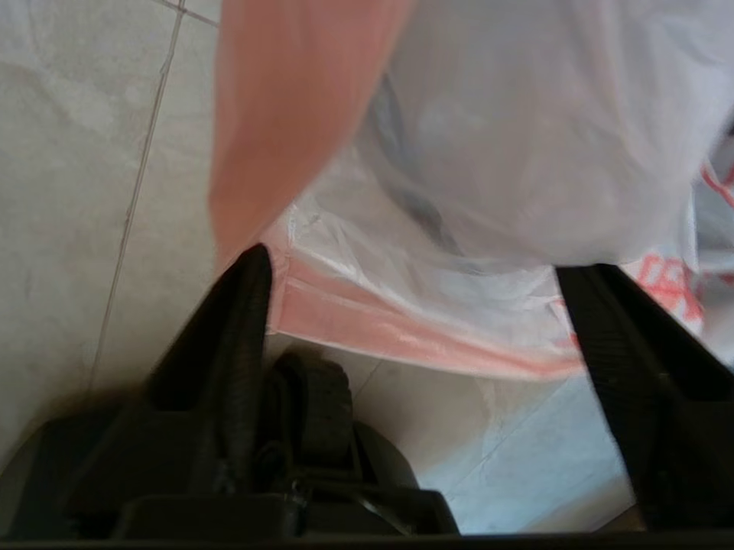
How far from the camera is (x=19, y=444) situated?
1.898 ft

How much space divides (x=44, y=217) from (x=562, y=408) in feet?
2.49

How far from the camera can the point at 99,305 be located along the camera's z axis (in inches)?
18.53

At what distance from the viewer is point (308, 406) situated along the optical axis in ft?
1.61

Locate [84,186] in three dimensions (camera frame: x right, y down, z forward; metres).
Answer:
(-0.225, -0.071, 0.396)

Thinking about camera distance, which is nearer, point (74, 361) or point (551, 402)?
point (74, 361)

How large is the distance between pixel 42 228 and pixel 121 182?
81 mm

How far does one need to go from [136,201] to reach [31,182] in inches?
2.95

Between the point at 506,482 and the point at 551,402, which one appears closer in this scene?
the point at 551,402

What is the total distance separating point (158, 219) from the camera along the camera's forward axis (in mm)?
427

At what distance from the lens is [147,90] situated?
362 mm

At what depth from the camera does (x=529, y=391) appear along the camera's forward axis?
754 millimetres

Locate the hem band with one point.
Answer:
(416, 337)

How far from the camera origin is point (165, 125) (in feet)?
1.25

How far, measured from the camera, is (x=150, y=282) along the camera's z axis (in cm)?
46.5

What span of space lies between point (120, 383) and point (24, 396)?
0.10 metres

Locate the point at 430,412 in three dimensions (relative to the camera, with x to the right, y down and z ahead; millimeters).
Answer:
(92, 202, 733)

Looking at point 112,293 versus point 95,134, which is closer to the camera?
point 95,134
